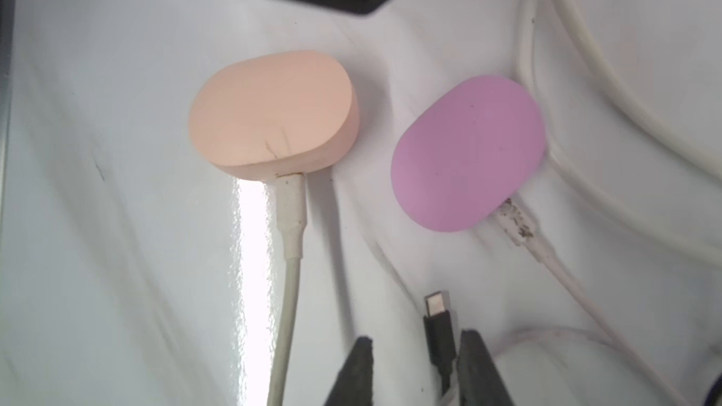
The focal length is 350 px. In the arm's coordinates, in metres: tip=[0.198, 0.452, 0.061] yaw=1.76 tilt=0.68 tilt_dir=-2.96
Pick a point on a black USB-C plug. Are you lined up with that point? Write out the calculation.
Black USB-C plug: at (438, 306)
Going straight down, the gripper lands at: (407, 327)
Error right in the picture: about 0.012 m
Error up in the picture: about 0.007 m
Picture right, in the arm's axes = (cos(yaw), sin(yaw)) = (cos(1.76), sin(1.76)) = (-0.188, 0.982)
Picture up, in the arm's axes = (-sin(yaw), cos(yaw)) = (-0.982, -0.188)
Move = error right * picture right + error up * picture up = 0.012 * (-0.188, 0.982) + 0.007 * (-0.982, -0.188) = (-0.009, 0.010) m
Goal = tip + move = (0.198, 0.452) + (-0.009, 0.010) = (0.189, 0.462) m
Length of the move = sqrt((-0.009)^2 + 0.010^2) = 0.013 m
Lined up (within 0.02 m)? 0.013 < 0.02, so yes
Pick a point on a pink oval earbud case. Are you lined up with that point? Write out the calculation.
Pink oval earbud case: at (467, 151)
Going straight down, the gripper lands at: (407, 327)
Error right in the picture: about 0.020 m
Error up in the picture: about 0.058 m
Picture right, in the arm's axes = (cos(yaw), sin(yaw)) = (cos(1.76), sin(1.76)) = (-0.188, 0.982)
Picture up, in the arm's axes = (-sin(yaw), cos(yaw)) = (-0.982, -0.188)
Move = error right * picture right + error up * picture up = 0.020 * (-0.188, 0.982) + 0.058 * (-0.982, -0.188) = (-0.061, 0.009) m
Goal = tip + move = (0.198, 0.452) + (-0.061, 0.009) = (0.137, 0.461) m
Length of the move = sqrt((-0.061)^2 + 0.009^2) = 0.062 m
Lined up (within 0.02 m)? 0.062 >= 0.02, so no
